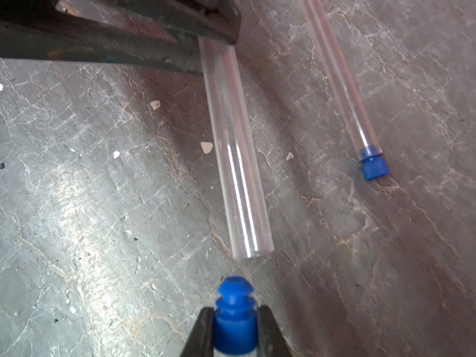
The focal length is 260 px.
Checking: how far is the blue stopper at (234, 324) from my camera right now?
roughly 87 millimetres
